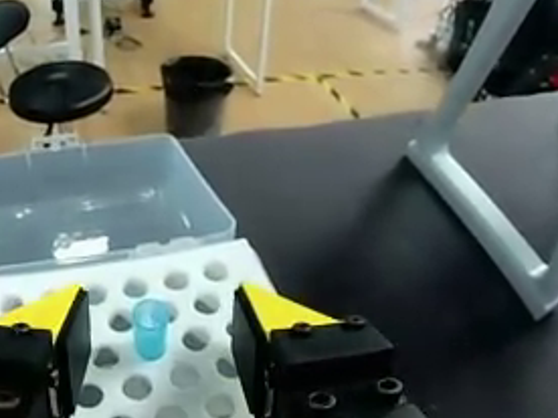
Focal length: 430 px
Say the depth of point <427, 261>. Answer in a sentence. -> Point <427, 261> lies at roughly 250mm from the camera.
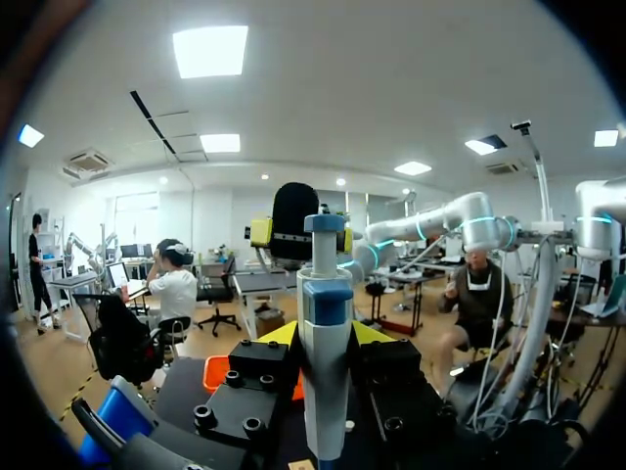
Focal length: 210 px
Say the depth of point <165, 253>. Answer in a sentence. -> Point <165, 253> lies at roughly 1332mm from the camera.
